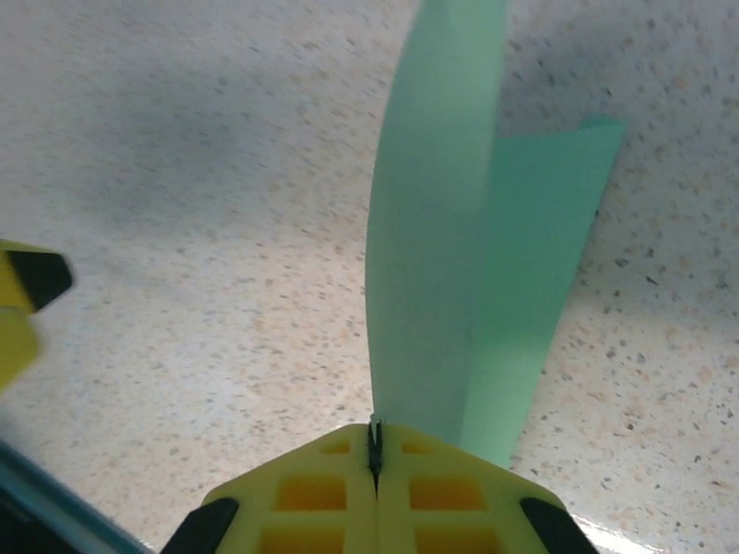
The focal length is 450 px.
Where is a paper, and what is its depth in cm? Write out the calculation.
Location: (478, 227)
Opposite edges: (372, 189), (578, 259)
Apparent span = sqrt((578 - 372)**2 + (259 - 189)**2) = 218 px
True span ~ 9.7 cm
Distance from the camera = focal length * true span / apparent span = 450 * 9.7 / 218 = 20.0 cm
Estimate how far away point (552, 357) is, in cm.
18.0
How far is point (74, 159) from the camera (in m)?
0.335
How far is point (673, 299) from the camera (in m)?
0.161
